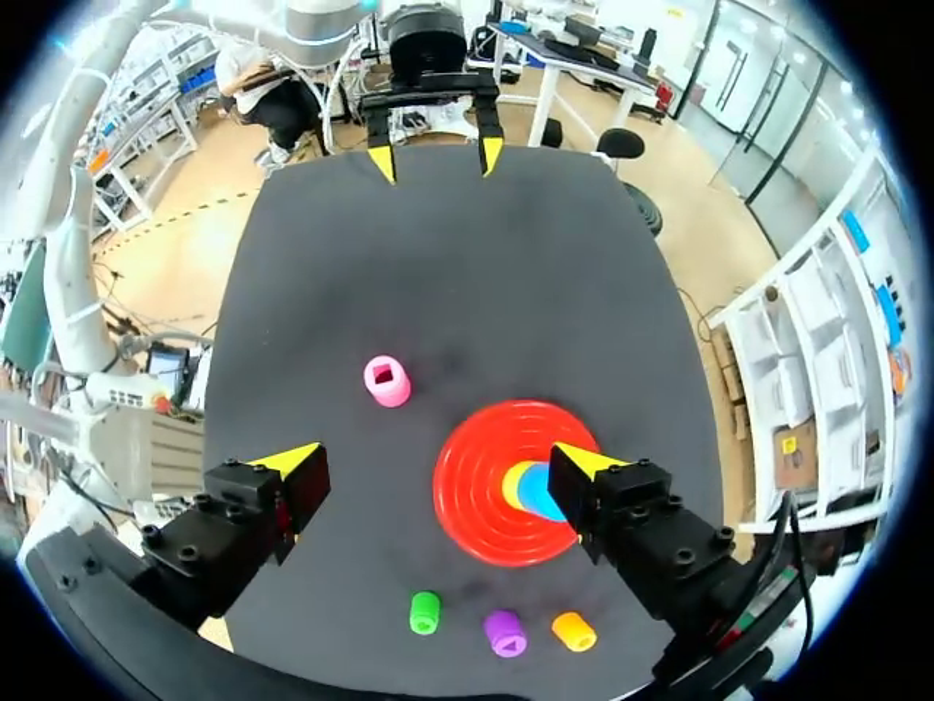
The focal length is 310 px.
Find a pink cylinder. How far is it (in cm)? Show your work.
Pixel: (387, 383)
Edges: (369, 392), (403, 372)
Span in the image = sqrt((403 - 369)**2 + (392 - 372)**2) = 39 px
Real span ~ 3.5 cm
Distance = focal length * real span / span in the image = 310 * 3.5 / 39 = 27.8 cm
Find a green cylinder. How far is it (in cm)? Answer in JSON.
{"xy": [426, 605], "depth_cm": 21.4}
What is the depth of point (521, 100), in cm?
203.0
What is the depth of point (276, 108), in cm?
120.3
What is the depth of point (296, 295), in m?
0.360
